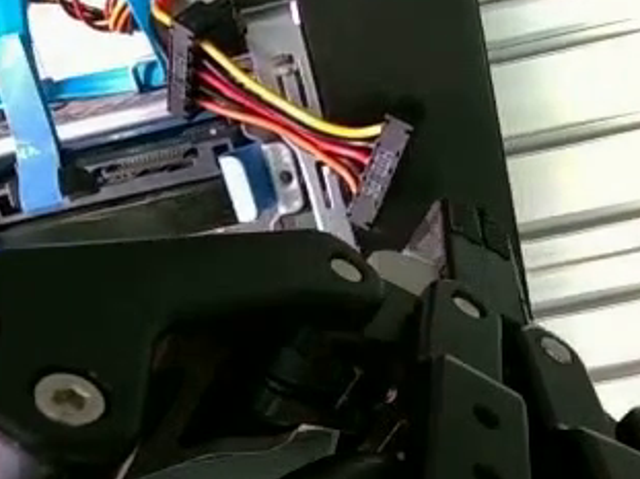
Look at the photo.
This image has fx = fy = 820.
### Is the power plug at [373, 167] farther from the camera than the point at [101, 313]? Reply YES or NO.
YES

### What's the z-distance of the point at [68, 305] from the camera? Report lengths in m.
Somewhere near 0.084 m.

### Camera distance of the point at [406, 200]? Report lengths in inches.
It's 7.1 in away.

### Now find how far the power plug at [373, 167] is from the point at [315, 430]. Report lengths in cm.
I'd say 6.3 cm.

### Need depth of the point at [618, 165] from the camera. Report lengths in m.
Approximately 0.347 m.

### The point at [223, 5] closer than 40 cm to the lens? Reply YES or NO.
YES

